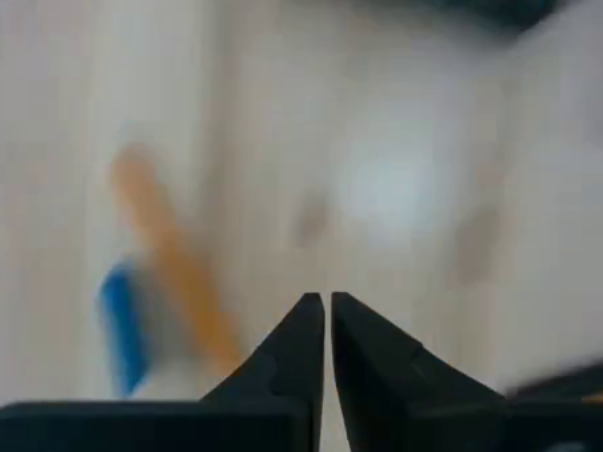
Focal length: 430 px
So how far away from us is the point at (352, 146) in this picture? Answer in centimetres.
18.1cm.
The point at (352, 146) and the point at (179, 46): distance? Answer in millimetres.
83mm.
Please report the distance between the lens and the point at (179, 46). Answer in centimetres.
17.8cm.
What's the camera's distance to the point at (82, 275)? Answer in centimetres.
18.1cm.
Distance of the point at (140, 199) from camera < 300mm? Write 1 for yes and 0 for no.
1
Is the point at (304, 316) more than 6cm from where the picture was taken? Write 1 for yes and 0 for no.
1
